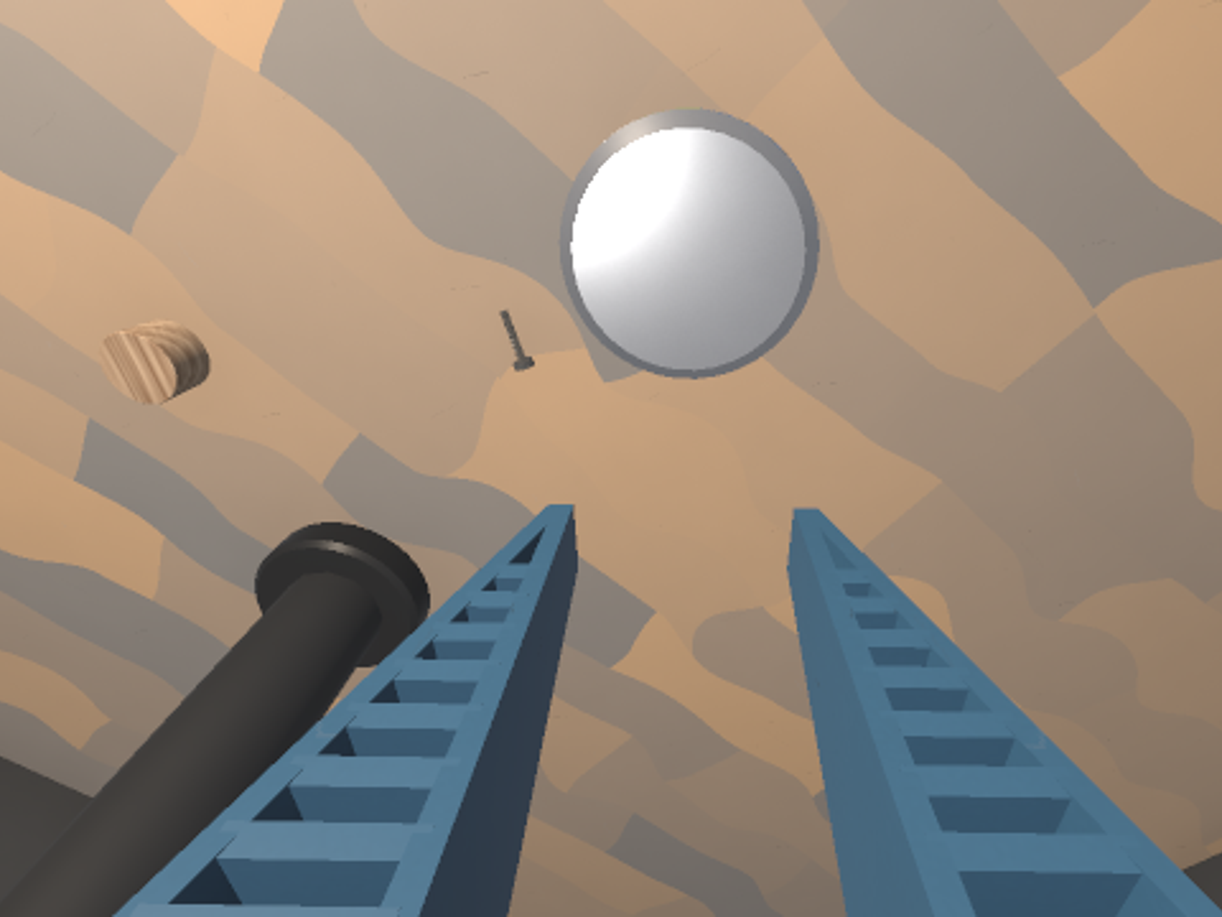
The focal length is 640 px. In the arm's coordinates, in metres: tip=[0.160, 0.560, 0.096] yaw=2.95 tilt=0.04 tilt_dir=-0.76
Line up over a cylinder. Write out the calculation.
Cylinder: pixel (154, 360)
Spot straight below the gripper: (695, 378)
Error right in the picture: about -0.244 m
Error up in the picture: about -0.034 m (as if seen from straight overhead; perspective puts the point's pixel above the landing spot)
Picture right, in the arm's axes = (cos(yaw), sin(yaw)) = (cos(2.95), sin(2.95)) = (-0.982, 0.190)
Picture up, in the arm's axes = (-sin(yaw), cos(yaw)) = (-0.190, -0.982)
Move = error right * picture right + error up * picture up = -0.244 * (-0.982, 0.190) + (-0.034) * (-0.190, -0.982) = (0.246, -0.013) m
Goal = tip + move = (0.160, 0.560) + (0.246, -0.013) = (0.406, 0.547) m
Length of the move = sqrt(0.246^2 + (-0.013)^2) = 0.246 m
Lined up to begin with (within 0.02 m)? 0.246 >= 0.02, so no
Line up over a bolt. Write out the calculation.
Bolt: pixel (518, 347)
Spot straight below the gripper: (695, 378)
Error right in the picture: about -0.083 m
Error up in the picture: about -0.028 m (as if seen from straight overhead; perspective puts the point's pixel above the landing spot)
Picture right, in the arm's axes = (cos(yaw), sin(yaw)) = (cos(2.95), sin(2.95)) = (-0.982, 0.190)
Picture up, in the arm's axes = (-sin(yaw), cos(yaw)) = (-0.190, -0.982)
Move = error right * picture right + error up * picture up = -0.083 * (-0.982, 0.190) + (-0.028) * (-0.190, -0.982) = (0.087, 0.012) m
Goal = tip + move = (0.160, 0.560) + (0.087, 0.012) = (0.247, 0.572) m
Length of the move = sqrt(0.087^2 + 0.012^2) = 0.088 m
Lined up to begin with (within 0.02 m)? 0.088 >= 0.02, so no
